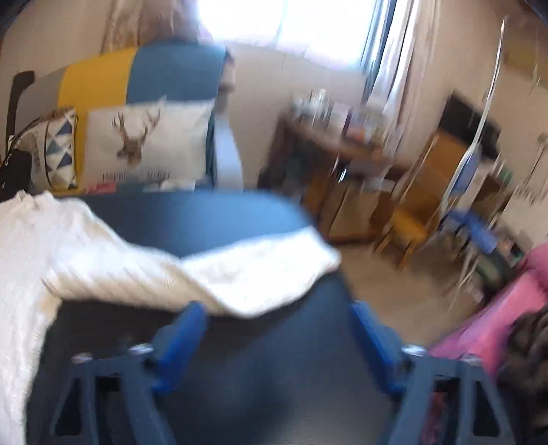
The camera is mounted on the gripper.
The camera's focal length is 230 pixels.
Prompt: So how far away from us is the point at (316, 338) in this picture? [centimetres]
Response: 25 cm

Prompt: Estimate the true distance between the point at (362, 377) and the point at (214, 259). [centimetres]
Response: 24 cm

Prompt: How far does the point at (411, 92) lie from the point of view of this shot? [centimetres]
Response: 94 cm

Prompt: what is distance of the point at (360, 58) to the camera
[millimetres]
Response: 1059 mm

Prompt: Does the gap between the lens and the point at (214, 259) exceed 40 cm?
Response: no

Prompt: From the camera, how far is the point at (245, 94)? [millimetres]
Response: 1049 mm

